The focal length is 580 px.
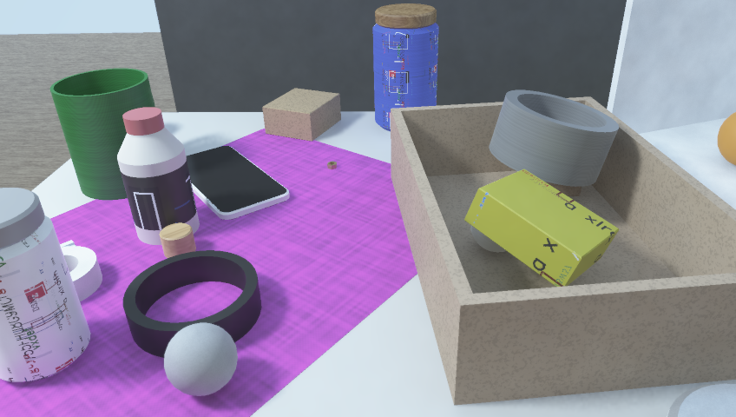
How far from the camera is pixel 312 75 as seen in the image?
95.3 centimetres

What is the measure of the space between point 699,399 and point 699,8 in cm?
46.8

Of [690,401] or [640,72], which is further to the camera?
[640,72]

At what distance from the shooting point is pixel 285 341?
0.395m

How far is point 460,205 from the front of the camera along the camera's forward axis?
54.3 cm

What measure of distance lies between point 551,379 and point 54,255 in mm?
305

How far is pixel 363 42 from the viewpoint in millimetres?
921

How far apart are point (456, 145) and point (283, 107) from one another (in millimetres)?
227

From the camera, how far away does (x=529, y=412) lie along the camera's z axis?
1.110 ft

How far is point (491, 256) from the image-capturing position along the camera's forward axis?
1.540ft

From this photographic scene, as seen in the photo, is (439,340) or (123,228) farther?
(123,228)

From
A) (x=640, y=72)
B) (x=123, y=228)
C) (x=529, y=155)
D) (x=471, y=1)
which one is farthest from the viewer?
(x=471, y=1)

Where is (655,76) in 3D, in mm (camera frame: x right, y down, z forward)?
(311, -143, 630)

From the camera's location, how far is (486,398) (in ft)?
1.126

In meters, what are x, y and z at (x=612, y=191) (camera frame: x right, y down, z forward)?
(0.222, -0.015, 0.530)

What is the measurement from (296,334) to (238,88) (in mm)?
662

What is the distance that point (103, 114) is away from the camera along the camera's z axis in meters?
0.536

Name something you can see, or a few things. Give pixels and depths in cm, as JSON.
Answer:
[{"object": "box", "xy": [302, 114], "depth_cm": 67.8}, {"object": "cylinder", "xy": [177, 240], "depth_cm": 47.4}]
